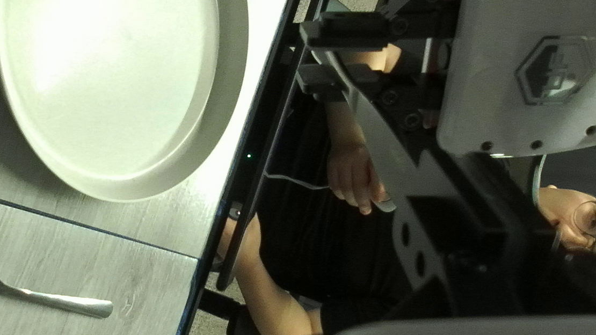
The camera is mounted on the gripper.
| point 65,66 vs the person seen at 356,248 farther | The person seen at 356,248. |
